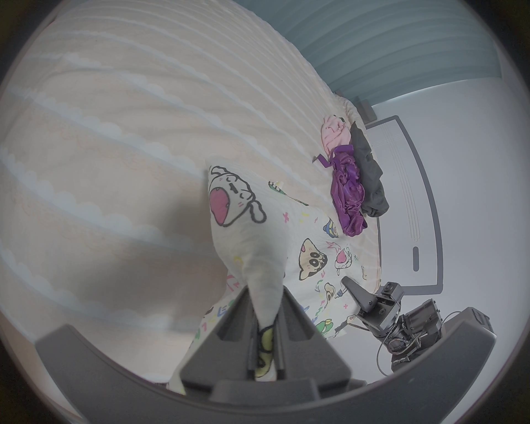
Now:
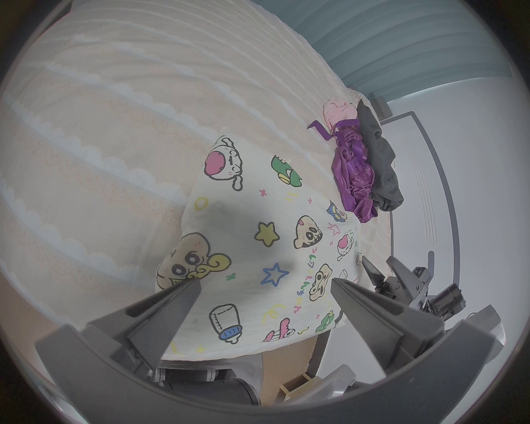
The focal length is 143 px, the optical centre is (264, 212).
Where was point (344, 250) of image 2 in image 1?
[343, 264]
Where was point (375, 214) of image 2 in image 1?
[365, 226]
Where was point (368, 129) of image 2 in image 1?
[361, 152]
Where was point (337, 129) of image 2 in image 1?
[334, 154]
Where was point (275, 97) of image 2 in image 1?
[288, 138]
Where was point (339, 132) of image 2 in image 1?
[336, 157]
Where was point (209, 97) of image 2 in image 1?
[243, 154]
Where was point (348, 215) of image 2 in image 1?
[346, 236]
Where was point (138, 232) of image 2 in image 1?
[217, 289]
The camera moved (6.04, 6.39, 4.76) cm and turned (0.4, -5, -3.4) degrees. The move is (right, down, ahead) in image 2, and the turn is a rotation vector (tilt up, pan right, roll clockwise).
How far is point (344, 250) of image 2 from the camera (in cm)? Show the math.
In image 1: (343, 264)
Lens distortion: too large to triangulate
Depth by eye ≈ 20.1 cm
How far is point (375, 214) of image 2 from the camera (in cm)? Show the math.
In image 1: (365, 226)
Lens distortion: too large to triangulate
Depth by eye ≈ 34.0 cm
